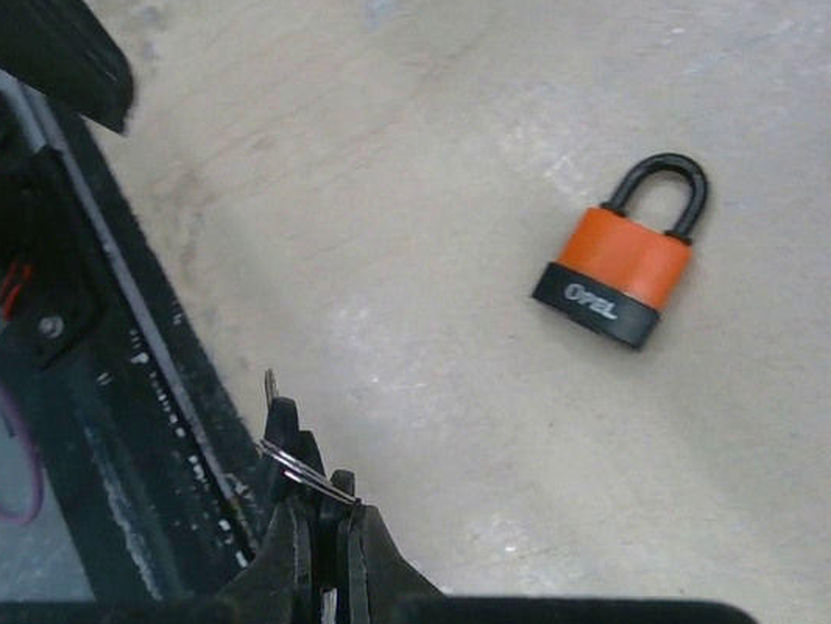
1. How big is the padlock located at 608,281 along its longest side?
(a) 0.02 meters (b) 0.04 meters (c) 0.07 meters (d) 0.14 meters
(c) 0.07 meters
2. Measure the width of the padlock located at 608,281 from the image.
0.04 meters
